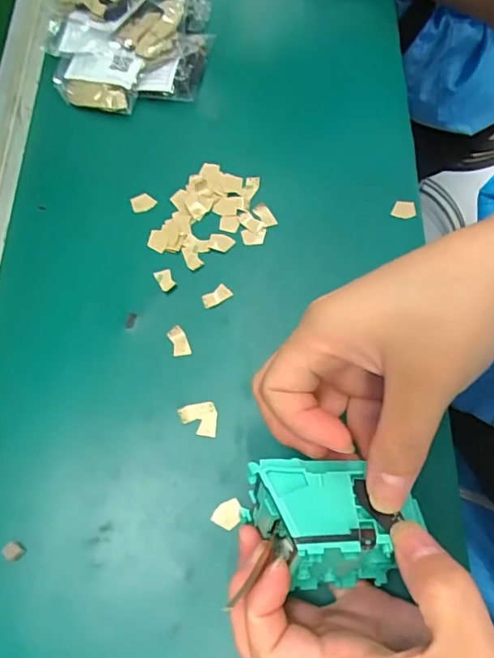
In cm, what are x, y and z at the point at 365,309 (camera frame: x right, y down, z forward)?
(4.8, -0.8, 21.2)

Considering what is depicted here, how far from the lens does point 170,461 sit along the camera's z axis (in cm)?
31.0

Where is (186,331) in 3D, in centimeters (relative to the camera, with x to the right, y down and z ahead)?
(-4.0, 0.2, 34.3)

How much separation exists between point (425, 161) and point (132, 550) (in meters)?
0.614

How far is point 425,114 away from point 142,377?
0.477m

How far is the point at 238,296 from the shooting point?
356mm

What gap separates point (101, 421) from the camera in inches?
12.49

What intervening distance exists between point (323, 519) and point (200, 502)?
0.110 metres

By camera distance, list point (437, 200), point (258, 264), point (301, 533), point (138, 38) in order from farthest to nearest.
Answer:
point (437, 200)
point (138, 38)
point (258, 264)
point (301, 533)

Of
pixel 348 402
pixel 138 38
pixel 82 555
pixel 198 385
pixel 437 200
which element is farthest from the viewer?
pixel 437 200

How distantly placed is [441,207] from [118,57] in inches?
41.36

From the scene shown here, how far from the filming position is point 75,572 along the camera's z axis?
282mm

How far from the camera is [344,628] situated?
0.227 m

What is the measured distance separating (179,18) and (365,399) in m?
0.353

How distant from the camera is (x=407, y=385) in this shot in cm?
20.0

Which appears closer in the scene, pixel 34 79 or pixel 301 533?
pixel 301 533

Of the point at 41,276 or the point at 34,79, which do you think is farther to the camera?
the point at 34,79

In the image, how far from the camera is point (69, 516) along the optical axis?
0.295m

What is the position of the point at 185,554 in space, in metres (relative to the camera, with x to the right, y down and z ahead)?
(-0.035, 0.128, 0.289)

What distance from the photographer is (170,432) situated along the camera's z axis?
1.039 ft

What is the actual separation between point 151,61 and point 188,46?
1.38 inches

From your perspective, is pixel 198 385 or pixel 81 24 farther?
pixel 81 24

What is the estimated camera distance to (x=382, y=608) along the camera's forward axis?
25.1 centimetres
